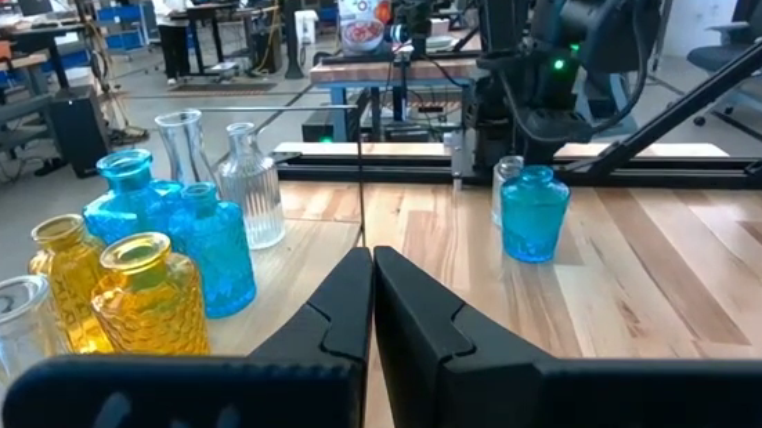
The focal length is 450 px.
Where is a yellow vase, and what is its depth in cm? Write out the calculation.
Position in the image: (148, 309)
Opposite edges: (92, 302), (200, 291)
Size in pixels = sqrt((200 - 92)^2 + (302 - 291)^2) = 109 px
True size: about 7.1 cm
Distance from the camera = focal length * true size / size in pixels = 450 * 7.1 / 109 = 29.3 cm
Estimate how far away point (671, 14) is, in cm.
426.7
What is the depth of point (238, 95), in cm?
459.1
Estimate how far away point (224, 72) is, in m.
5.132
